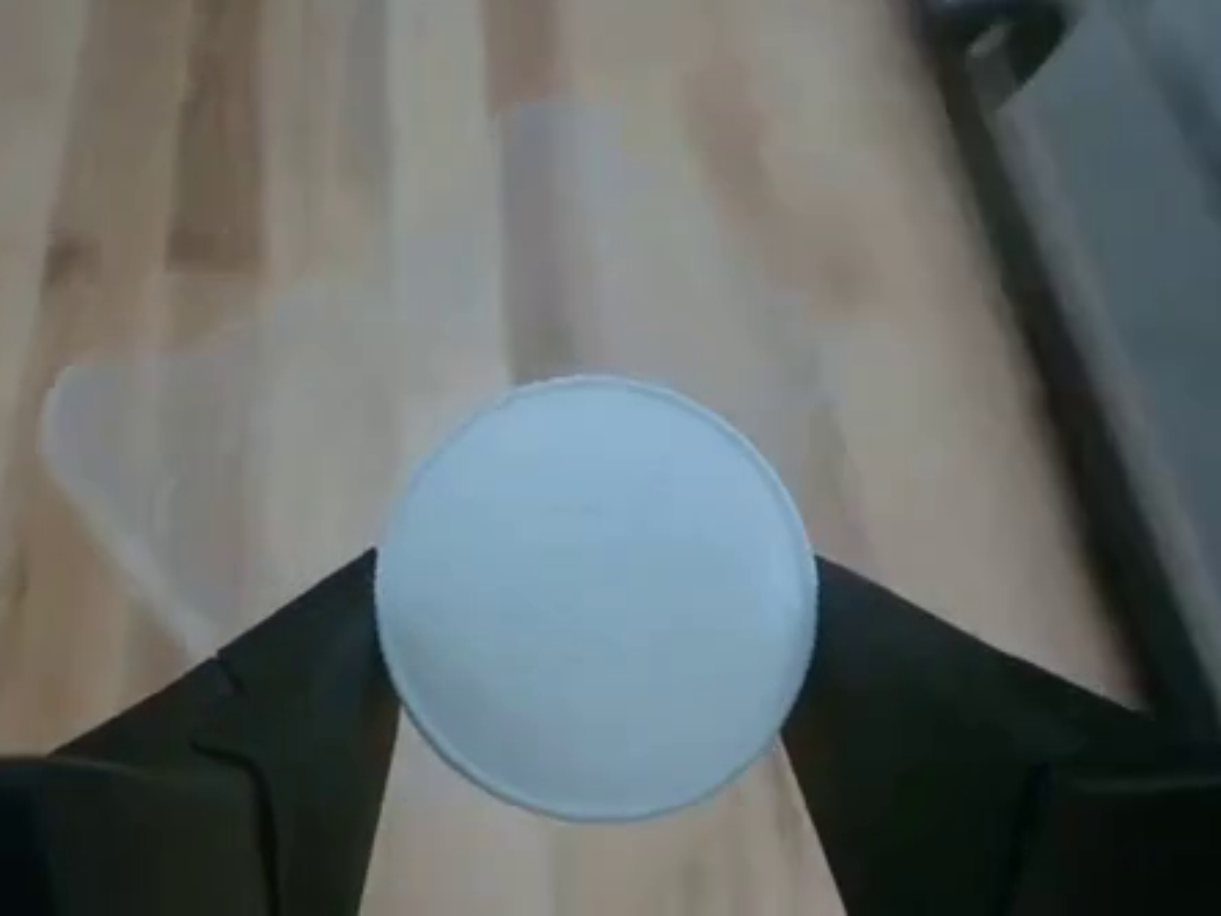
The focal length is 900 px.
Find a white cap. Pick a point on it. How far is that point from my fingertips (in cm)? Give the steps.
Where the fingertips would meet: at (585, 577), depth ≈ 10.9 cm
White cap: at (595, 587), depth ≈ 8.9 cm
Ahead = object depth - fingertip depth = 8.9 - 10.9 = -2.0 cm
Right of the fingertips ≈ -0.1 cm
Down from the fingertips ≈ -0.2 cm
Total distance = √(ahead² + right² + down²) = √((-2.0)² + (-0.1)² + (-0.2)²) = 2.0 cm
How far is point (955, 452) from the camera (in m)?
0.359
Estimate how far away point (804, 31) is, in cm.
44.6
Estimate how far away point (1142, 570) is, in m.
0.334
